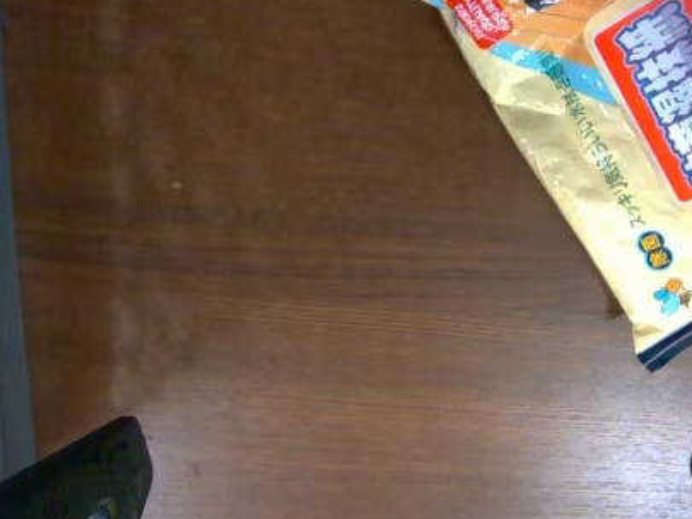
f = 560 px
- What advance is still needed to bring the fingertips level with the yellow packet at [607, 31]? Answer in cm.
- 17.9 cm.
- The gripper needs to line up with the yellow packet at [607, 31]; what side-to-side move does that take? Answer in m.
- Right by 0.077 m.
